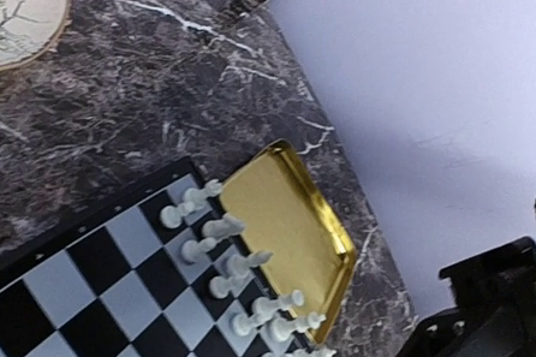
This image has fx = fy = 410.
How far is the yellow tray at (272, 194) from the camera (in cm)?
42.9
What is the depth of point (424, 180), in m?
0.67
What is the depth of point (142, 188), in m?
0.27
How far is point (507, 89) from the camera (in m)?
0.56
